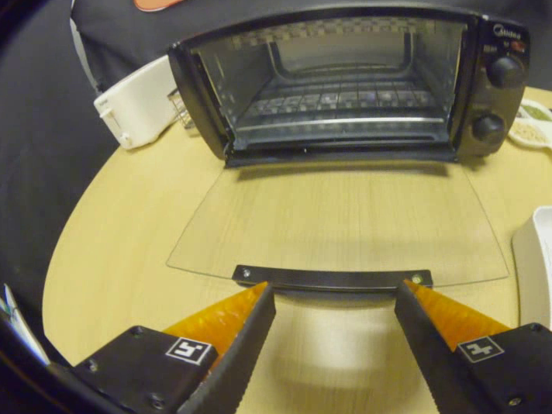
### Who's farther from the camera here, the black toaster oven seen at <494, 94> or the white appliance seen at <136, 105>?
The white appliance

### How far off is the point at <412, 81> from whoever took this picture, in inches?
11.5 inches

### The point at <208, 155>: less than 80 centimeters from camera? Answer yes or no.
Yes

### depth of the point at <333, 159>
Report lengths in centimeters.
26.7 centimeters

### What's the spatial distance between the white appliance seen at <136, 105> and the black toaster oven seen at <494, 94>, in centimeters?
56.7 centimeters

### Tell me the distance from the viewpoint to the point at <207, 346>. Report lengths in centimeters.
7.9 centimeters

